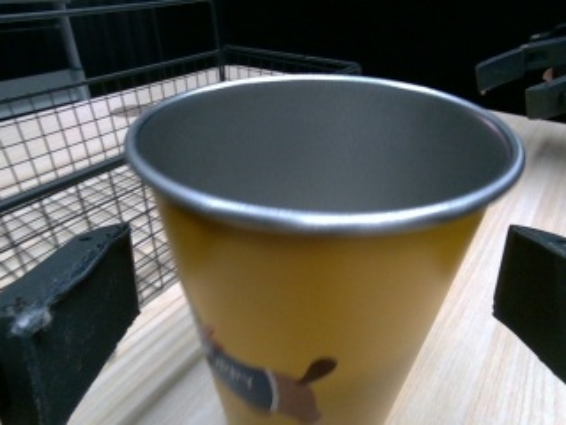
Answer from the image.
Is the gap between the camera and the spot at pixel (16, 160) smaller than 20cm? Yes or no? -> no
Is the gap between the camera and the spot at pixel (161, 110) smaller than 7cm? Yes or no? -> no
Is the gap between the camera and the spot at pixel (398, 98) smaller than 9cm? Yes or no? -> no
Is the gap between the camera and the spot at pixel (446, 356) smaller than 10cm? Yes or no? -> no
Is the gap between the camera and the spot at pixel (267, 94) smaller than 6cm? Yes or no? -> no
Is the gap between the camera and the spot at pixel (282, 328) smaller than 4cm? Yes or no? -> no
